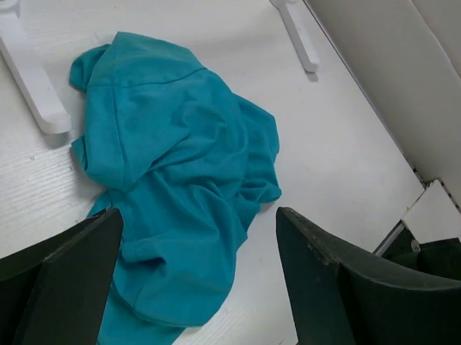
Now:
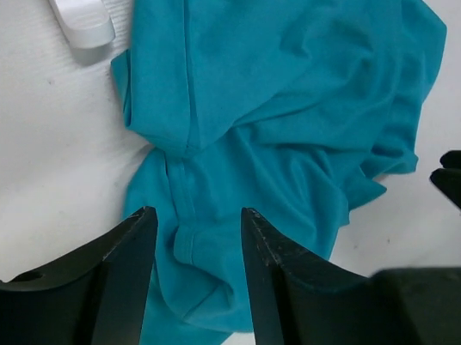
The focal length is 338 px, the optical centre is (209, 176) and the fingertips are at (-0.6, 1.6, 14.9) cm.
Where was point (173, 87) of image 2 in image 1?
[111, 147]
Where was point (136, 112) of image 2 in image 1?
[90, 161]
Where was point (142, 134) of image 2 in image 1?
[95, 175]
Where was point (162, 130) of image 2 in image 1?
[108, 169]
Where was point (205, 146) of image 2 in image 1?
[135, 180]
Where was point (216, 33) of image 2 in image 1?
[134, 119]
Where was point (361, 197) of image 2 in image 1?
[247, 214]
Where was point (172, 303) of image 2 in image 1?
[125, 294]
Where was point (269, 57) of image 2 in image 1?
[165, 128]
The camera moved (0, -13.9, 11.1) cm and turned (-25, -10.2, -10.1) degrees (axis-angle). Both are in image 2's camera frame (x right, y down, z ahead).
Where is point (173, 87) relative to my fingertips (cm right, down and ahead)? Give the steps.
Same point in image 1: (111, 147)
Lens distortion: small
Corrected for the turn = (111, 147) rotated by (25, 10.2, 10.1) degrees = (186, -28)
Parallax in y = -28 - 87 = -115 px
Pixels from centre = -28 - 176 = -204 px
Depth = (focal length × move down - pixels from centre × move ahead) / parallax = (338 × (-13.9) - (-204) × 11.1) / (-115) = (-4698.2 - (-2264.4)) / (-115) = -2433.8 / (-115) = 21.2 cm
Right of the camera = (x - centre x) × depth / focal length = (173 - 209) × 21.2 / 338 = -2.3 cm
Down from the camera = (y - centre y) × depth / focal length = (87 - 176) × 21.2 / 338 = -5.6 cm
From the fingertips = (right, down, depth) - fingertips = (-2.3, -5.6, 21.2) - (-0.6, 1.6, 14.9) = (-1.7, -7.2, 6.3) cm
Between the fingers? no
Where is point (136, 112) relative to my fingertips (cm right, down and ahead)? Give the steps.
Same point in image 1: (90, 161)
Lens distortion: small
Corrected for the turn = (90, 161) rotated by (25, 10.2, 10.1) degrees = (162, -14)
Parallax in y = -14 - 112 = -126 px
Pixels from centre = -14 - 176 = -190 px
Depth = (focal length × move down - pixels from centre × move ahead) / parallax = (338 × (-13.9) - (-190) × 11.1) / (-126) = (-4698.2 - (-2109)) / (-126) = -2589.2 / (-126) = 20.5 cm
Right of the camera = (x - centre x) × depth / focal length = (136 - 209) × 20.5 / 338 = -4.4 cm
Down from the camera = (y - centre y) × depth / focal length = (112 - 176) × 20.5 / 338 = -3.9 cm
From the fingertips = (right, down, depth) - fingertips = (-4.4, -3.9, 20.5) - (-0.6, 1.6, 14.9) = (-3.8, -5.5, 5.6) cm
Between the fingers? no
